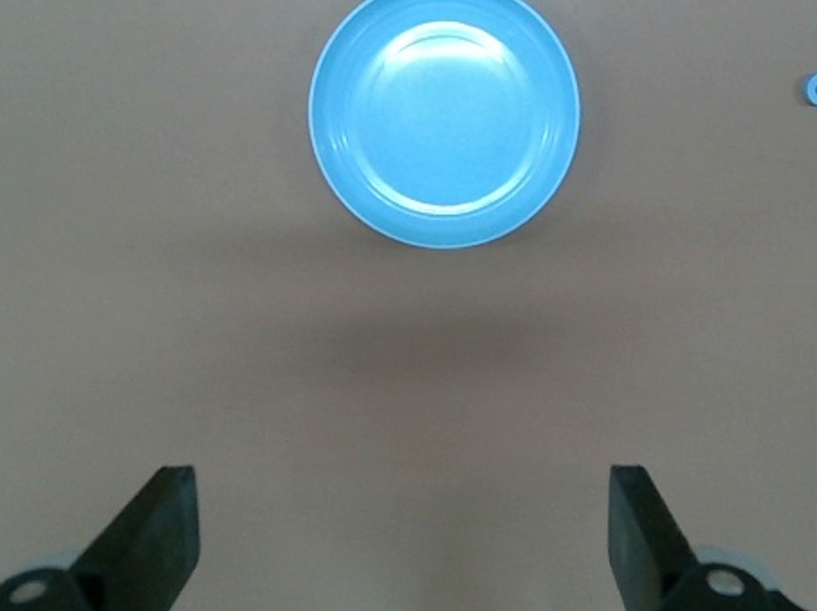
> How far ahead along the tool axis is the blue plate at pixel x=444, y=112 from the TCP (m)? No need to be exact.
0.37 meters
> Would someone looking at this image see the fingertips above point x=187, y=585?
yes
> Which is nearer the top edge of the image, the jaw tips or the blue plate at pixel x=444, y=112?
the blue plate at pixel x=444, y=112
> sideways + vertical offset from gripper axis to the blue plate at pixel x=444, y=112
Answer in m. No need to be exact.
0.01 meters right; 0.11 meters up
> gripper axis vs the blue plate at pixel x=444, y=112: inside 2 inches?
no
